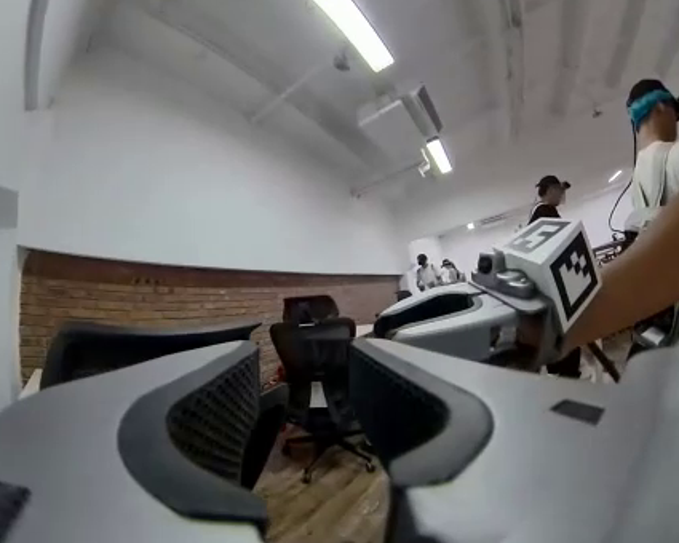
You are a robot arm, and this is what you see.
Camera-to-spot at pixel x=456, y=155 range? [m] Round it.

Approximately 4.4 meters.

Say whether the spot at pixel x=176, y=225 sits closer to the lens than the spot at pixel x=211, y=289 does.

Yes.

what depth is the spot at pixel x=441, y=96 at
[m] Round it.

Approximately 2.8 meters.

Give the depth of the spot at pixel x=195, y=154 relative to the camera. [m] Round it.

Approximately 1.7 meters.

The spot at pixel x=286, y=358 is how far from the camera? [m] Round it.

Approximately 1.5 meters.

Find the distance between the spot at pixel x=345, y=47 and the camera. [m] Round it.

Approximately 1.7 meters.

